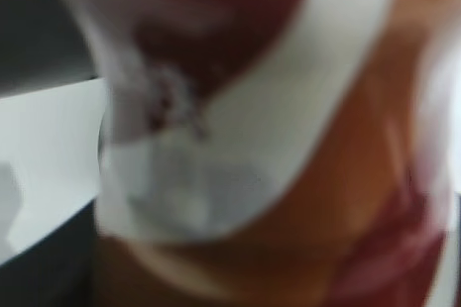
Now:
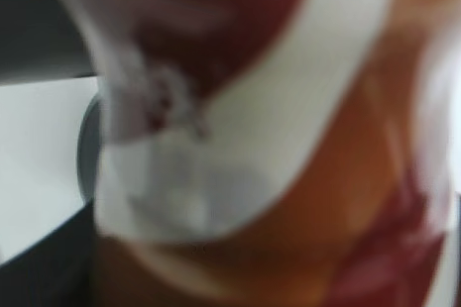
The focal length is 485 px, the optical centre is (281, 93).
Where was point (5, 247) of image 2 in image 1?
hidden
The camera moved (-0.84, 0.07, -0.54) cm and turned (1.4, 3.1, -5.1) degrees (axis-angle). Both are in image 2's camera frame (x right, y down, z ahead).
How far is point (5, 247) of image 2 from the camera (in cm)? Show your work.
Match in image 1: hidden, so can't triangulate
Estimated depth ≈ 18.5 cm
